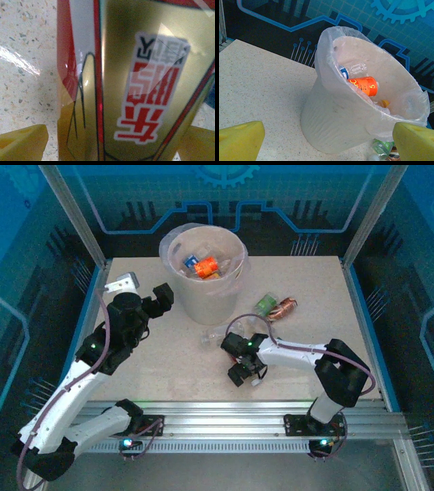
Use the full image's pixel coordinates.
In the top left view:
How long would a straight line from point (41,17) to point (31,38) be? Report lengths in centimeters. Just the number. -> 1.5
Length of the straight line joining point (3,75) and point (34,141)? Report lengths in centimeters. Just the number. -> 5.4
Of point (203,109) and point (3,75), which one is farther from the camera? -> point (203,109)
